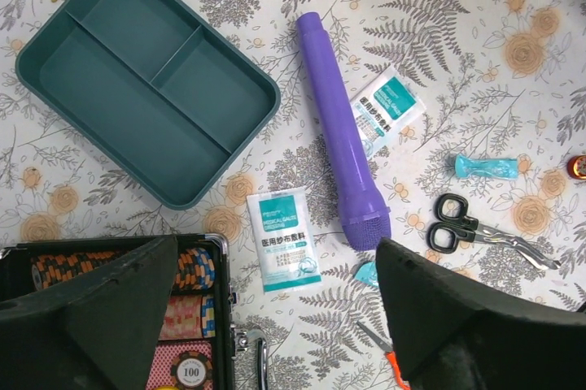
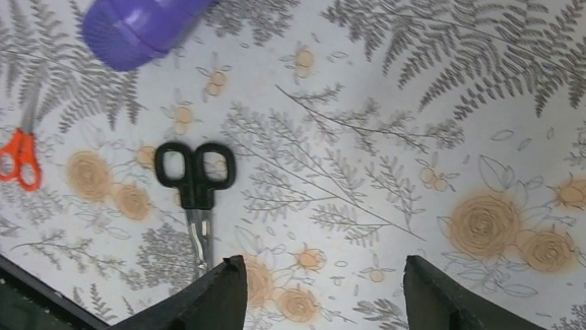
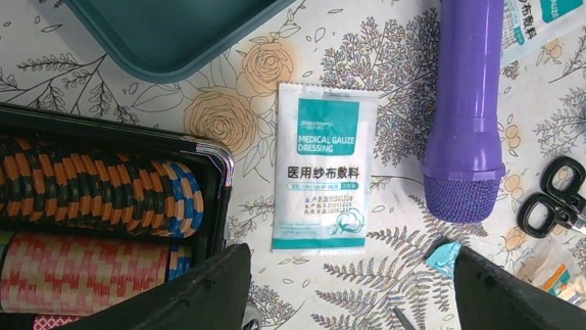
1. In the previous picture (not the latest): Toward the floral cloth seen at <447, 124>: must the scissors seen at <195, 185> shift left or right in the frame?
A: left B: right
B
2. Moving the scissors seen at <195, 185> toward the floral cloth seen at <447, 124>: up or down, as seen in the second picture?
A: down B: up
B
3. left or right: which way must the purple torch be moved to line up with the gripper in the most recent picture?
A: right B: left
B
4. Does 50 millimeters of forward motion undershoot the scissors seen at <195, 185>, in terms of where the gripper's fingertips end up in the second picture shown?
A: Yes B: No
A
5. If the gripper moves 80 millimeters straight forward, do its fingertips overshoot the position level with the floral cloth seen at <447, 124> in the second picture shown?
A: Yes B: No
B
